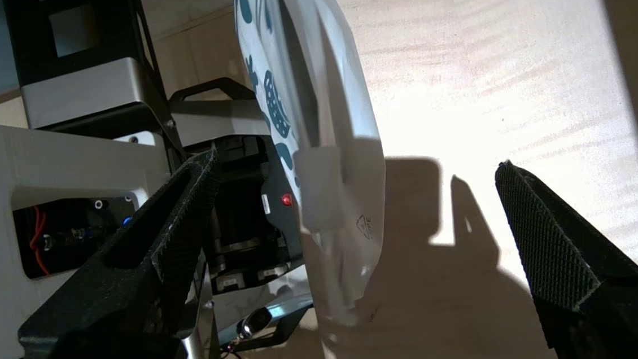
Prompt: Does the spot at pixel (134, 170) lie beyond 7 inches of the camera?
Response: yes

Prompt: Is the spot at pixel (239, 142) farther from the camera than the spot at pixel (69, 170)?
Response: yes

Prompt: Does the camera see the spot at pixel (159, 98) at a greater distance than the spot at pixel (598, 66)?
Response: yes

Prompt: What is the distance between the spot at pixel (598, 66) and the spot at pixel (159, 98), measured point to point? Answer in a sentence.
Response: My estimate is 16.3 inches.

